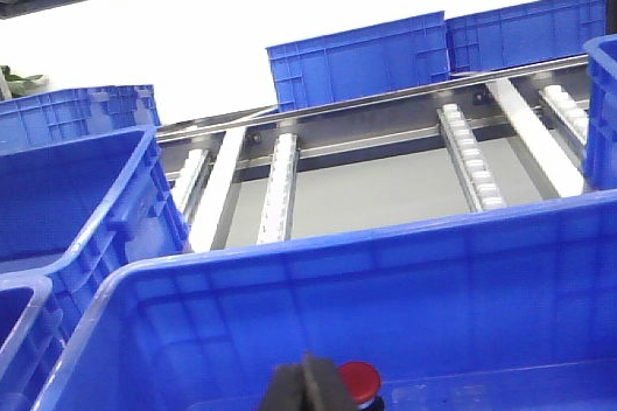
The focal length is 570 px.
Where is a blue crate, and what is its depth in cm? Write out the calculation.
Position in the image: (401, 54)
Edge pixels: (274, 79), (445, 45)
Apparent span = √((445 - 274)² + (79 - 45)²) = 174 px
Physical span ≈ 42.4 cm
Depth = focal length · physical span / apparent span = 570 · 42.4 / 174 = 138.9 cm
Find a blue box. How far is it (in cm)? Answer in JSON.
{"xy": [541, 30], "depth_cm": 169.3}
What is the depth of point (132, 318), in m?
0.47
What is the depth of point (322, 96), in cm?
146.2
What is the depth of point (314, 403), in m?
0.09
